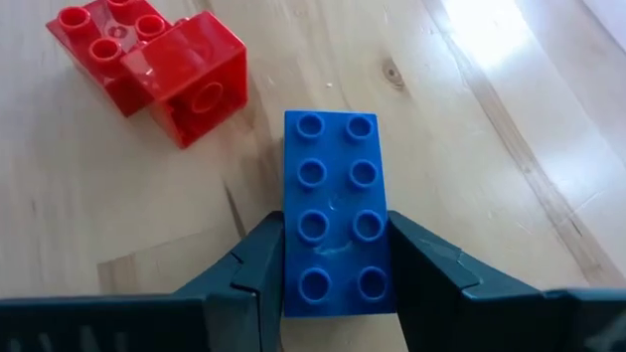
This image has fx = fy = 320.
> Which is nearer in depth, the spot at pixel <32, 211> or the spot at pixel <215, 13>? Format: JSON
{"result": "spot at pixel <32, 211>"}
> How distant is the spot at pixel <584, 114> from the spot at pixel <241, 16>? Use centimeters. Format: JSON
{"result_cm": 17.0}
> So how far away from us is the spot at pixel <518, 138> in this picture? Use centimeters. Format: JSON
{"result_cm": 14.4}
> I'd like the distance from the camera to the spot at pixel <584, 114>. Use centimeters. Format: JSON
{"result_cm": 15.7}
